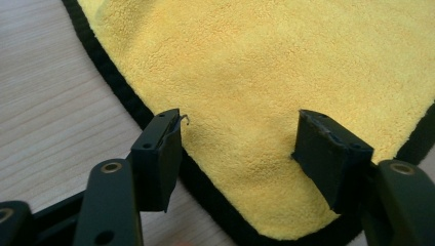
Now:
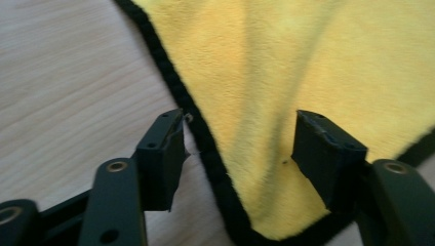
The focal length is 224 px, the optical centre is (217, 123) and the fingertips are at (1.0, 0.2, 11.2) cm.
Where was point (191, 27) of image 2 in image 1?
[139, 33]
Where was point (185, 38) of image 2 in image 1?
[133, 47]
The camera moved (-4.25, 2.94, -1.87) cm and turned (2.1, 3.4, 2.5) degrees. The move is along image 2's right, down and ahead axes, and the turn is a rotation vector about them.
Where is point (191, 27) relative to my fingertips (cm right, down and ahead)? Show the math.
In image 1: (139, 33)
Lens distortion: small
Without the rotation = (139, 33) rotated by (-2.1, -3.4, -2.5) degrees = (121, 44)
Disparity in x = 121 - 191 = -70 px
Pixels from centre = 121 - 217 = -96 px
Depth = (focal length * move right - pixels from centre * move ahead) / disparity = (224 * (-4.25) - (-96) * (-1.87)) / (-70) = (-952 - 179.52) / (-70) = -1131.52 / (-70) = 16.2 cm
Right of the camera = (x - centre x) * depth / focal length = (191 - 217) * 16.2 / 224 = -1.9 cm
Down from the camera = (y - centre y) * depth / focal length = (27 - 123) * 16.2 / 224 = -6.9 cm
From the fingertips = (right, down, depth) - fingertips = (-1.9, -6.9, 16.2) - (1.0, 0.2, 11.2) = (-2.9, -7.1, 5.0) cm
Between the fingers? no
